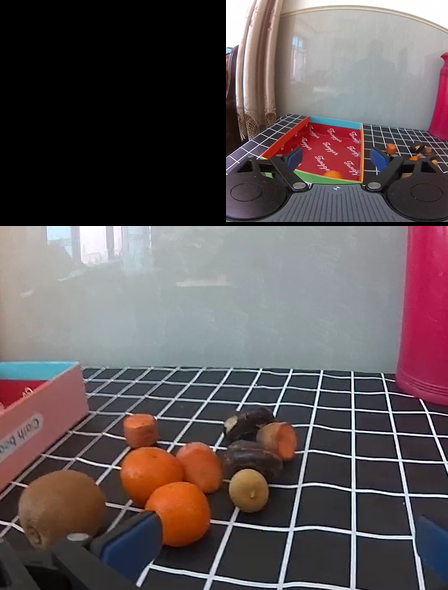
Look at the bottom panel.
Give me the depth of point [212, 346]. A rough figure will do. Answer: 0.56 m
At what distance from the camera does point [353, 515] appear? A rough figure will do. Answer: 0.24 m
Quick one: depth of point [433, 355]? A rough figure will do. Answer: 0.38 m
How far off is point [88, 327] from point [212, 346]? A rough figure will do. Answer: 0.22 m
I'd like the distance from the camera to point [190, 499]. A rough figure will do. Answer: 0.22 m
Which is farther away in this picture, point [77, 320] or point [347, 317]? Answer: point [77, 320]
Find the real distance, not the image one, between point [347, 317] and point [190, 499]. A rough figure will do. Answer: 0.37 m
